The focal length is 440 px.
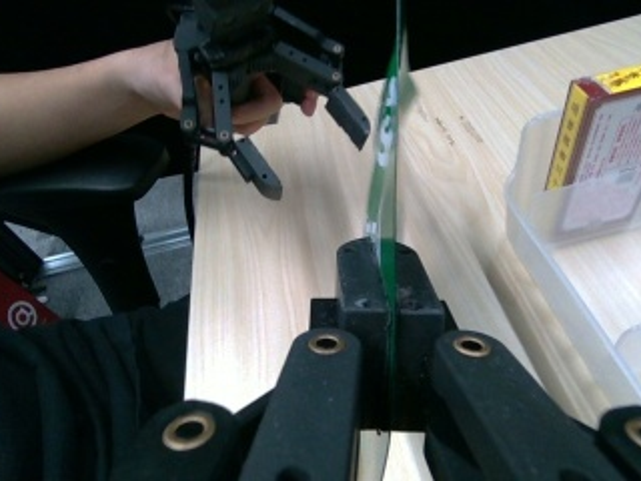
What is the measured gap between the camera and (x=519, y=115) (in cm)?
43.7

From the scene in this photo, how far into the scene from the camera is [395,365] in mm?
78

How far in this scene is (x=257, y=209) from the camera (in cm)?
41.8

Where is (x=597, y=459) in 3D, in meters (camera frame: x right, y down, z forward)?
(0.030, 0.024, 0.046)

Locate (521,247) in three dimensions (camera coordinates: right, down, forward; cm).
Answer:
(14.2, 0.5, 30.4)

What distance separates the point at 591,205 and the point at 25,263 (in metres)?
1.53

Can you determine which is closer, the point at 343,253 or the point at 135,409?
the point at 343,253

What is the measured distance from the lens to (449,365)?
0.212 ft

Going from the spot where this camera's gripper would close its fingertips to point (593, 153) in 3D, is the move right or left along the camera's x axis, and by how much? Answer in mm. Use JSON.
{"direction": "right", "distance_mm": 155}

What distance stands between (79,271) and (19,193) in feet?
3.68

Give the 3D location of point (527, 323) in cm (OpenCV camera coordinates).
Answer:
(13.9, 5.6, 28.7)

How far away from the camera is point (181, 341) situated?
407 millimetres

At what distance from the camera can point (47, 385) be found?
1.052ft

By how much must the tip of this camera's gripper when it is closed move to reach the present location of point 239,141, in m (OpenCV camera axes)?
(-0.060, -0.067, 0.153)

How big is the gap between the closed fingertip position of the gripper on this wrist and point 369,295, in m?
0.03

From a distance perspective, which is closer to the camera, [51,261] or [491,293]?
[491,293]

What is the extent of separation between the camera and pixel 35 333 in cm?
38.2

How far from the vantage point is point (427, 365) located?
0.08 metres

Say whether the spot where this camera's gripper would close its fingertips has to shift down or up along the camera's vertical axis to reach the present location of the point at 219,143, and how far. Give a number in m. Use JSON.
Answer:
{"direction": "up", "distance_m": 0.066}

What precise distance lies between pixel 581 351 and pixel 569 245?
9.3 centimetres

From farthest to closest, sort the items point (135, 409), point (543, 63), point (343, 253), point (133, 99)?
point (543, 63), point (133, 99), point (135, 409), point (343, 253)

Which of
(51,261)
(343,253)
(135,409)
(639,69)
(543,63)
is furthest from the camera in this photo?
(51,261)

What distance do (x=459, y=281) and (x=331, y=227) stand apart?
0.393 feet

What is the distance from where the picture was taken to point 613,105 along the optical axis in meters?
0.24

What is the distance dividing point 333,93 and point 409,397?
244 millimetres

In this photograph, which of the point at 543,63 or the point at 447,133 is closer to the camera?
the point at 447,133

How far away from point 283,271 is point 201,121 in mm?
139
